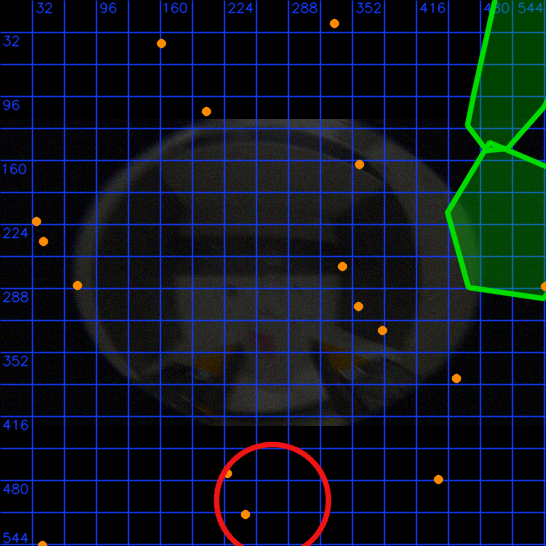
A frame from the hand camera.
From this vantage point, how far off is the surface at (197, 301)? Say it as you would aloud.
thirteen inches
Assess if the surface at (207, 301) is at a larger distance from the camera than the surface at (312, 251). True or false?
false
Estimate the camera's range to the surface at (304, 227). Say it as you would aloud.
seventeen inches
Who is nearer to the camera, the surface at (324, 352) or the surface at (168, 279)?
the surface at (324, 352)
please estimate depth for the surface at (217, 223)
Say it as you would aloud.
fourteen inches
